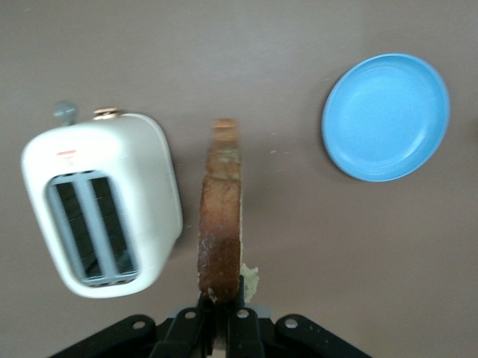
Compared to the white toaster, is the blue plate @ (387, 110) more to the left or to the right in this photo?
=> Right
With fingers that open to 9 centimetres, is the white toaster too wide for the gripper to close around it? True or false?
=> True
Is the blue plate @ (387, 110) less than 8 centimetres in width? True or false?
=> False
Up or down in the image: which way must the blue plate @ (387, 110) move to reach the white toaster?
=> Down
